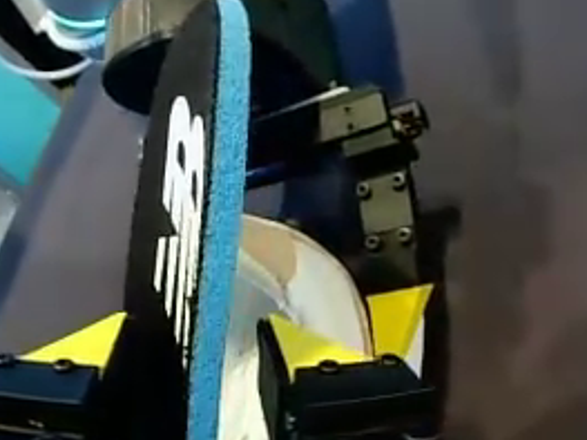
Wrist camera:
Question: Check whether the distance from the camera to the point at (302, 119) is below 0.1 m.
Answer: nope

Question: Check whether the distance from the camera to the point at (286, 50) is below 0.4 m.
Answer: yep

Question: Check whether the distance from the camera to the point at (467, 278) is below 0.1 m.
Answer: nope

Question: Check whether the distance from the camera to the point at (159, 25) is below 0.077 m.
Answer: nope

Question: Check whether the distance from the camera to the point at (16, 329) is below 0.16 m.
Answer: nope

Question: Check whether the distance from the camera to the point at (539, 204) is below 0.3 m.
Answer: yep

